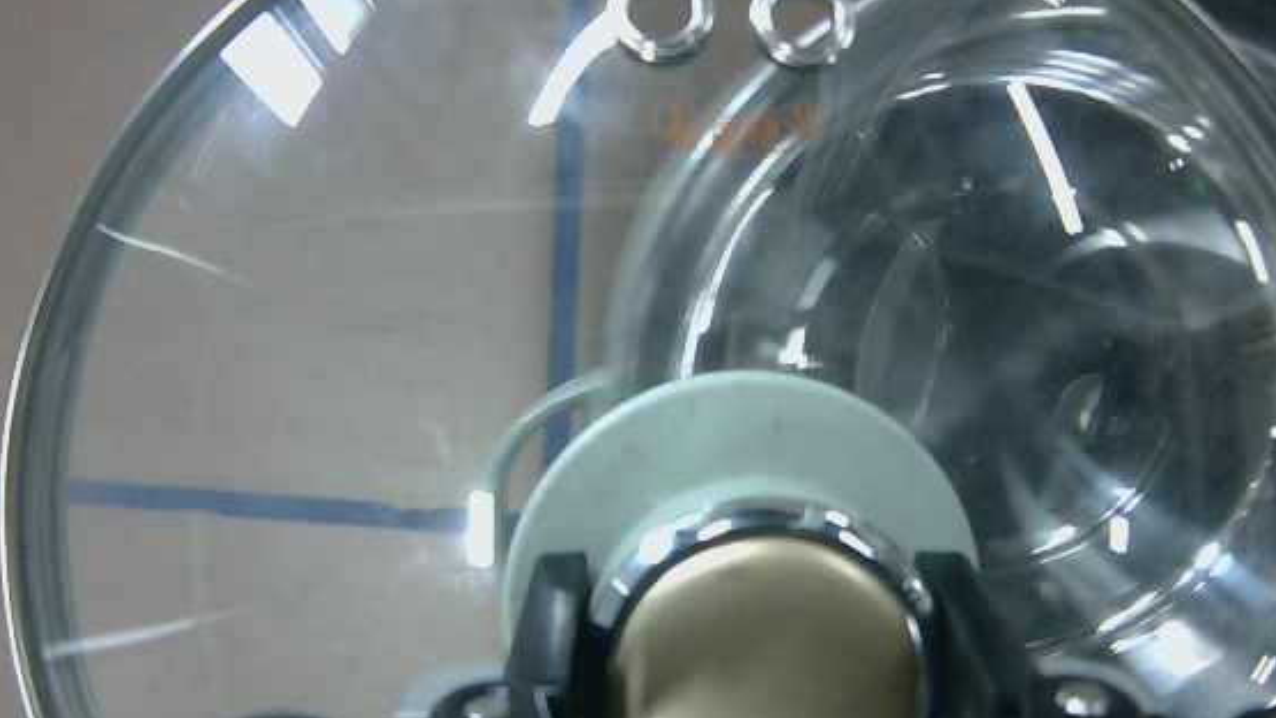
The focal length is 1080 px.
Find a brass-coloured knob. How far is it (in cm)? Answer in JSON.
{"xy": [766, 693], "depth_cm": 13.4}
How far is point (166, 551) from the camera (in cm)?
37.1
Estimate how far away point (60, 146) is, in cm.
37.7
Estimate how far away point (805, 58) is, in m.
0.204
